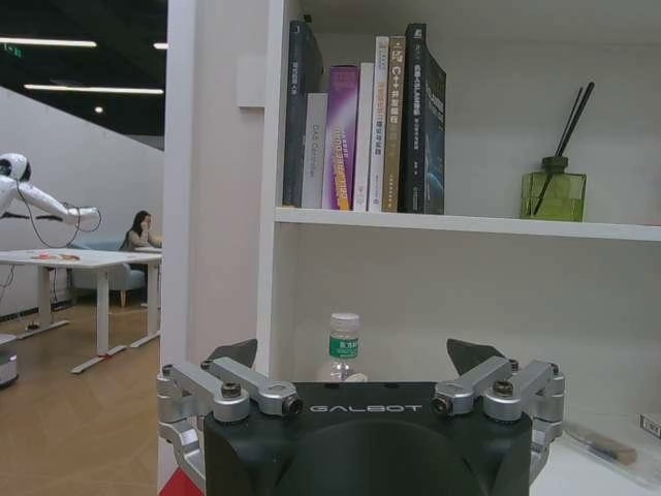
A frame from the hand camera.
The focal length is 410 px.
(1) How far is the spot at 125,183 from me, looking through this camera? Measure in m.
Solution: 5.178 m.
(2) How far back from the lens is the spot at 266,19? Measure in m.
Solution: 0.717 m.
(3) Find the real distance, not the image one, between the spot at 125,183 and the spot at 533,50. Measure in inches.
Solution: 213.3 in.
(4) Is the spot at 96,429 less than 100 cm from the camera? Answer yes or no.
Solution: No.
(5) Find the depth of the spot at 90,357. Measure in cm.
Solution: 291.4 cm.
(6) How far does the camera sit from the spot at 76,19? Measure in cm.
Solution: 495.2 cm.
